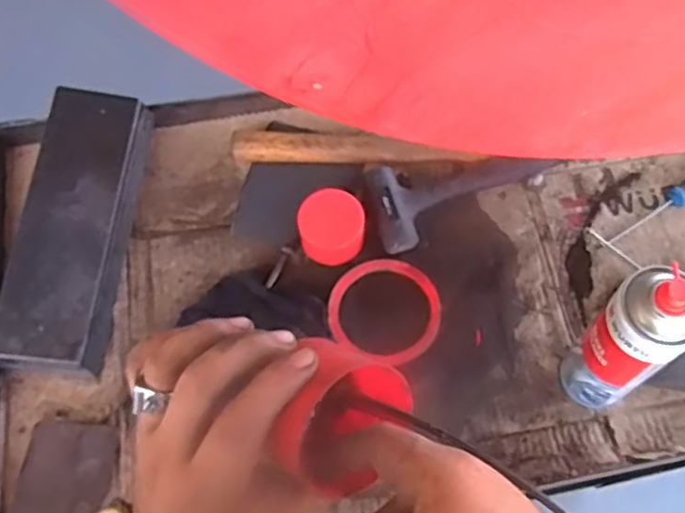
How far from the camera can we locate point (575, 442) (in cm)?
60.6

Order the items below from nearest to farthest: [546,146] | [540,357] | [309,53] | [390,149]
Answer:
[309,53] → [546,146] → [540,357] → [390,149]

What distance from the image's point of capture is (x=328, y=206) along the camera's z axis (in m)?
0.68

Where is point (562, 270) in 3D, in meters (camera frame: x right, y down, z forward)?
(0.228, 0.015, 0.684)

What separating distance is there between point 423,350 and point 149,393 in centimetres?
36.5

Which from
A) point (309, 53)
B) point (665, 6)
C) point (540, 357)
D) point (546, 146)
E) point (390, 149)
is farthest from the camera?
point (390, 149)

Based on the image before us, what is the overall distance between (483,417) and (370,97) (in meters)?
0.50

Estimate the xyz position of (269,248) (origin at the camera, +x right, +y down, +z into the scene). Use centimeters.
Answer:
(-7.3, -0.8, 71.7)

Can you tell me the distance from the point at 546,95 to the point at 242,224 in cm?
56.0

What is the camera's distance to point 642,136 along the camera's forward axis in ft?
0.70

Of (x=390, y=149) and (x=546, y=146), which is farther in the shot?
(x=390, y=149)

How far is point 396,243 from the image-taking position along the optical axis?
690 millimetres

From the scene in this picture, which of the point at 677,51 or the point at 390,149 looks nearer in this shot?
the point at 677,51

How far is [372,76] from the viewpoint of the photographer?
0.614 ft

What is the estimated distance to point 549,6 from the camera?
0.520ft

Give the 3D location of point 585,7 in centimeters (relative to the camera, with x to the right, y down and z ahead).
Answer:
(5.8, -6.0, 15.8)

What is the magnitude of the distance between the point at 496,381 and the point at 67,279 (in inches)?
16.14

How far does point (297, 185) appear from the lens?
2.403 ft

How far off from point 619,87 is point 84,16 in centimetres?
256.8

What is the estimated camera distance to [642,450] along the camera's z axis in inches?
23.84

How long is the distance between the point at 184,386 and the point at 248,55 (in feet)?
0.59

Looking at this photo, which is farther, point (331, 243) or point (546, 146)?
point (331, 243)

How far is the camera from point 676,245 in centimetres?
68.4
